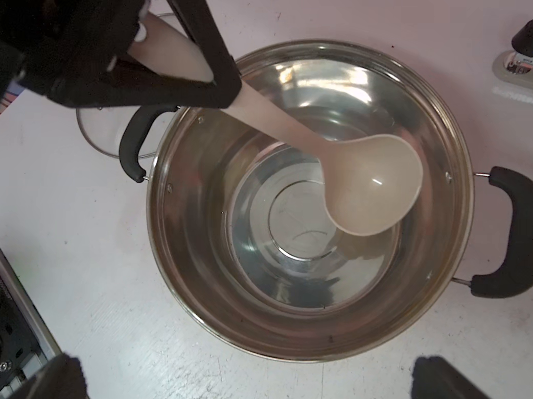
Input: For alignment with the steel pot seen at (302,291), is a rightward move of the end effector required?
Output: Yes
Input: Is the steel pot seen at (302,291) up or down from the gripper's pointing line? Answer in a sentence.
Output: For pointing at the steel pot seen at (302,291), the required vertical shift in the gripper's frame is down.
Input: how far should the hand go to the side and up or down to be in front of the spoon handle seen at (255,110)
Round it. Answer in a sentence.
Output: Shift 0 cm to the left and 4 cm up.
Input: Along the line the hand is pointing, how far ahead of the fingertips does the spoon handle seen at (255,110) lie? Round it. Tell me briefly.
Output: Roughly 12 cm.
